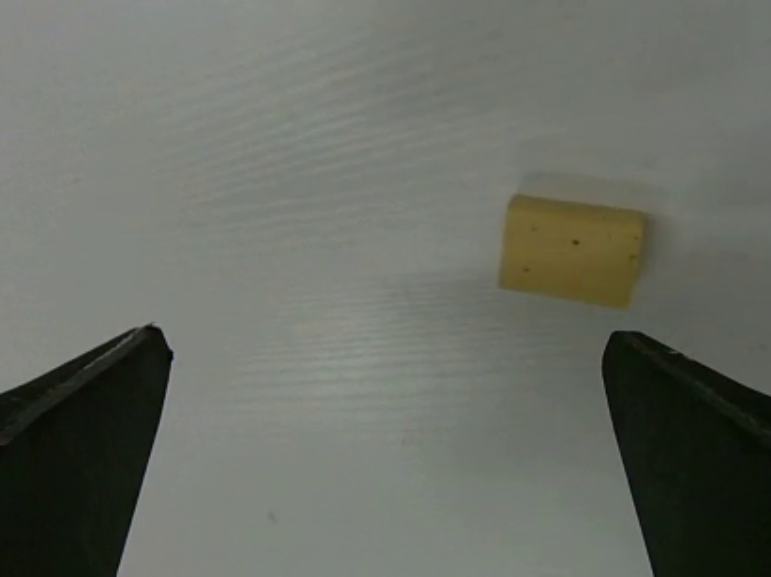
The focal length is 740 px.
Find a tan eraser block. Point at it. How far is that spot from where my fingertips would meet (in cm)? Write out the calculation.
Where the fingertips would meet: pixel (381, 346), depth ≈ 14.9 cm
Tan eraser block: pixel (568, 250), depth ≈ 17.7 cm
Ahead = object depth − fingertip depth = 17.7 − 14.9 = 2.8 cm
Right of the fingertips ≈ 4.5 cm
Down from the fingertips ≈ -1.9 cm
Distance = √(ahead² + right² + down²) = √(2.8² + 4.5² + (-1.9)²) = 5.6 cm
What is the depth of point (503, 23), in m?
0.175
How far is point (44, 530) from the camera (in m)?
0.098
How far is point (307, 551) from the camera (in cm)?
25.4
